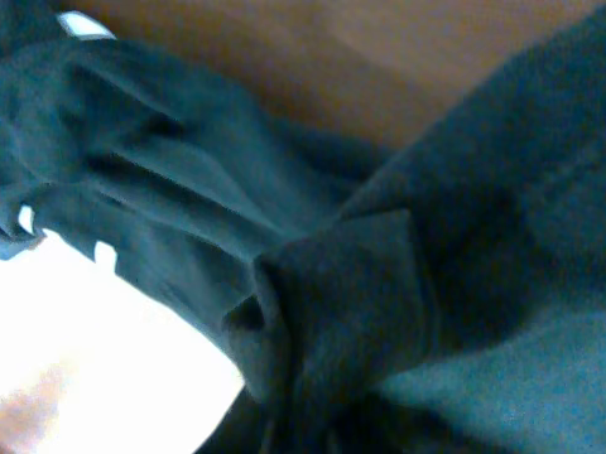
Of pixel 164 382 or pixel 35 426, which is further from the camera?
pixel 35 426

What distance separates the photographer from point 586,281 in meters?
0.13

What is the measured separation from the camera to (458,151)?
0.449ft

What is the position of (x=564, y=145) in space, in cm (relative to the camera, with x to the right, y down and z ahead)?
(8.6, -2.7, 13.4)

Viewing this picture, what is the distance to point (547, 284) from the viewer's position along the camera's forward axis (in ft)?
0.45

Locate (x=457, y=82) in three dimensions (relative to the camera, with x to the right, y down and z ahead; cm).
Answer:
(5.7, -5.3, 15.1)

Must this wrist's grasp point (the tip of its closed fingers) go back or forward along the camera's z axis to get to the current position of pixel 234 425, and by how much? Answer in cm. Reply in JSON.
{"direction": "back", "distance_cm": 3.4}

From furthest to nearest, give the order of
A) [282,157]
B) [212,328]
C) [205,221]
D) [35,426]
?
[35,426]
[212,328]
[205,221]
[282,157]

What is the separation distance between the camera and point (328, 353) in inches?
3.49

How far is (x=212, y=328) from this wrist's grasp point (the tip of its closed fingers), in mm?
135

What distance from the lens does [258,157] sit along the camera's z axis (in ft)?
0.55

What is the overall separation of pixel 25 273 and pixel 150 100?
0.744ft

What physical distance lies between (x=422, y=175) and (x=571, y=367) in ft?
0.29

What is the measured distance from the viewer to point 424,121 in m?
0.16

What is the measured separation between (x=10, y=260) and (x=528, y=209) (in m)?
0.35

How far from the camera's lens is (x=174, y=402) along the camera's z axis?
270 millimetres

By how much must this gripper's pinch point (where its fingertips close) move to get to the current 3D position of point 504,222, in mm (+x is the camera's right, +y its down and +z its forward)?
(70, -36, 46)

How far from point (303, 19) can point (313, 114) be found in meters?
0.04

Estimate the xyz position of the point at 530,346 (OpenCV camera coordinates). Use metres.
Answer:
(0.081, 0.042, 0.145)

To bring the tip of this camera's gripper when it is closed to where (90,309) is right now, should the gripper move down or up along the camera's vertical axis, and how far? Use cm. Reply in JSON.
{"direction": "down", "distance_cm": 2.4}

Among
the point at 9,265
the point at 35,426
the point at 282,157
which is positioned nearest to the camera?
the point at 282,157

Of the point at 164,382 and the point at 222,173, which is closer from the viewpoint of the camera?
the point at 222,173

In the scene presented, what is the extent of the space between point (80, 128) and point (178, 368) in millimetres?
160

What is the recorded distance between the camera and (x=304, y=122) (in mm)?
180

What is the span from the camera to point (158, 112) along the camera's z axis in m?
0.17

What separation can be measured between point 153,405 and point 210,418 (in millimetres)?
50

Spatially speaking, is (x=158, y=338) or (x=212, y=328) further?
(x=158, y=338)
